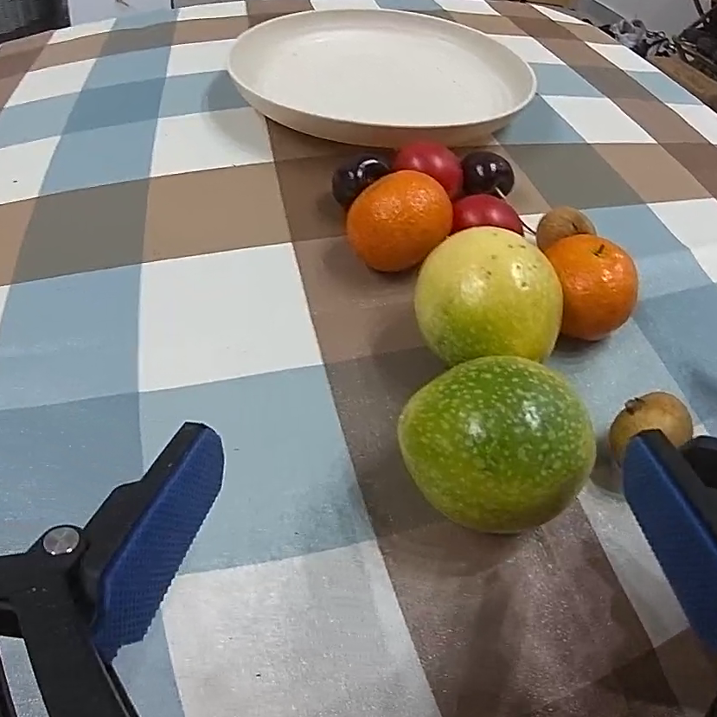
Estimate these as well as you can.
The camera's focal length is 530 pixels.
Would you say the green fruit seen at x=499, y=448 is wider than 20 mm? yes
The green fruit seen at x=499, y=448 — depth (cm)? 12 cm
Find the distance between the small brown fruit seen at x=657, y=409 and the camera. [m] 0.15 m
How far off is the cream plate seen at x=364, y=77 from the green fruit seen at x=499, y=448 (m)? 0.29 m
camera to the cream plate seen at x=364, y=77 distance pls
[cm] 34 cm
